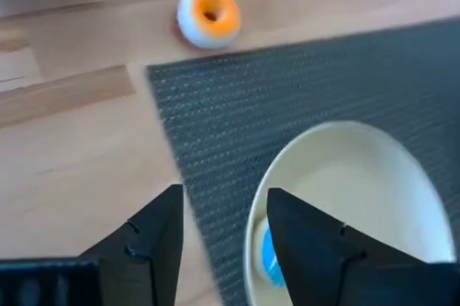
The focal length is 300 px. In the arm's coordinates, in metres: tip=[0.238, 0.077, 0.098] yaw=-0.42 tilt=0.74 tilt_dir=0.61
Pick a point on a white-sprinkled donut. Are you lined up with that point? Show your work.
White-sprinkled donut: at (209, 15)
Spot straight below the gripper: (157, 212)
Offset right in the picture ≈ 0.030 m
Offset up in the picture ≈ 0.148 m
Picture right, in the arm's axes = (cos(yaw), sin(yaw)) = (cos(-0.42), sin(-0.42)) = (0.913, -0.408)
Picture up, in the arm's axes = (-sin(yaw), cos(yaw)) = (0.408, 0.913)
Move = offset right × picture right + offset up × picture up = 0.030 × (0.913, -0.408) + 0.148 × (0.408, 0.913) = (0.088, 0.123) m
New position = tip + move = (0.238, 0.077) + (0.088, 0.123) = (0.326, 0.200) m
Length of the move = √(0.088² + 0.123²) = 0.151 m
Lined up (within 0.02 m)? 0.151 ≥ 0.02, so no
